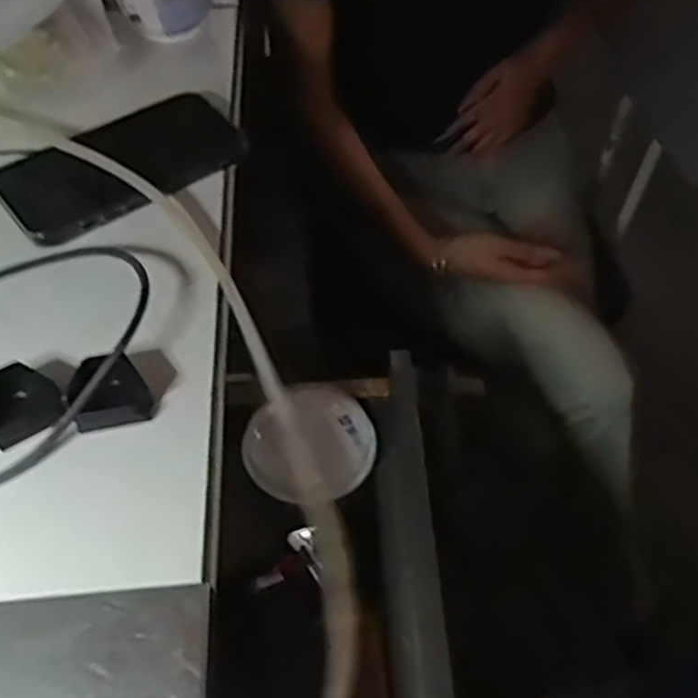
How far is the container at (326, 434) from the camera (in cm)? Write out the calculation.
Edge pixels: (241, 444), (377, 444)
True size ~ 8.8 cm
Size in pixels = 377 - 241 = 136 px
Focal length ~ 730 px
Distance = focal length * true size / size in pixels = 730 * 8.8 / 136 = 47.2 cm
